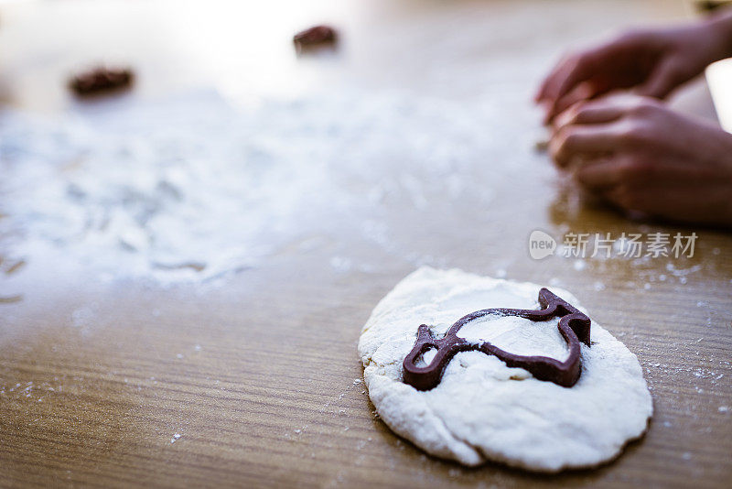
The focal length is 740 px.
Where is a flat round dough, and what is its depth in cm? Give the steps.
Position in the image: (496, 388)
Edges: (361, 333), (644, 429)
Apparent size = √((644 − 361)² + (429 − 333)²) = 299 px
True size ≈ 12.6 cm
Depth = focal length × true size ÷ apparent size = 740 × 12.6 ÷ 299 = 31.2 cm
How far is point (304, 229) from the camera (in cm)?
46.6
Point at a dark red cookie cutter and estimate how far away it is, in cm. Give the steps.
Position in the image: (532, 364)
Edges: (403, 362), (588, 332)
Apparent size = √((588 − 403)² + (362 − 332)²) = 187 px
True size ≈ 8.1 cm
Depth = focal length × true size ÷ apparent size = 740 × 8.1 ÷ 187 = 32.1 cm
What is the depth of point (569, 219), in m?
0.448
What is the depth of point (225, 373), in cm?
36.1
